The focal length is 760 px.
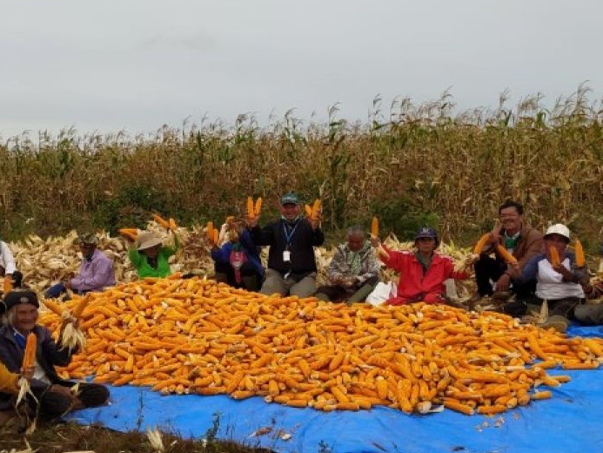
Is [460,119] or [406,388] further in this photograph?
[460,119]

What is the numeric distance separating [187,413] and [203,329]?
1.33 meters

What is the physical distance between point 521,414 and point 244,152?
30.9ft

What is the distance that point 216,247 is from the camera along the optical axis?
28.6 feet

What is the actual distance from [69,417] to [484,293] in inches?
189

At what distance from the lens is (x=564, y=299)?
7360 millimetres

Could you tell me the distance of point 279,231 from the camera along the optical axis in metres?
8.57

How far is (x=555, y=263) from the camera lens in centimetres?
729

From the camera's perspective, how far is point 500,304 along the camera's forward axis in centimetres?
786

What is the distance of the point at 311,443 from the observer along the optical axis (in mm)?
4383

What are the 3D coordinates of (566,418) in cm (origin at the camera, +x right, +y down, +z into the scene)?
(162, 118, 478)

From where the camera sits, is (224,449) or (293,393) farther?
(293,393)

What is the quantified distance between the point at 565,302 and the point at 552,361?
6.06ft

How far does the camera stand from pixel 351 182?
12.3 meters

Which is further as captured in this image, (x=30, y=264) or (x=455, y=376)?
(x=30, y=264)

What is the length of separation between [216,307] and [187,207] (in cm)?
701

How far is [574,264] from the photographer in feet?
24.9

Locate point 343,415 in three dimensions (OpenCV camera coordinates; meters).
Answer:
(0.26, 1.17, 4.73)

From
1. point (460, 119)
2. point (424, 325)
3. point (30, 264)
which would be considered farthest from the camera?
point (460, 119)

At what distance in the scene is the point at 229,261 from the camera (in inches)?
339

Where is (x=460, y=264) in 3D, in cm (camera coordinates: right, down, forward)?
(181, 44, 883)

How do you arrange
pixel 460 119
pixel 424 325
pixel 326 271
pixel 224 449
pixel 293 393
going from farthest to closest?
pixel 460 119 → pixel 326 271 → pixel 424 325 → pixel 293 393 → pixel 224 449

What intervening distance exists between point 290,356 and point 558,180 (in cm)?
656
